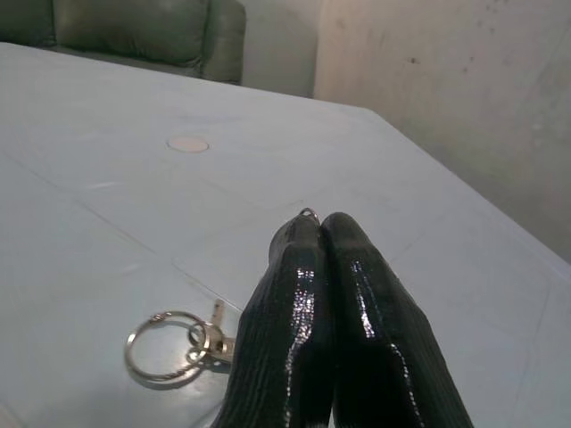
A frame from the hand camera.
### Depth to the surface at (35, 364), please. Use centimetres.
16.8 cm.

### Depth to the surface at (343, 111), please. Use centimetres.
76.7 cm.

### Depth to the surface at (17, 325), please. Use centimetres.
18.3 cm.

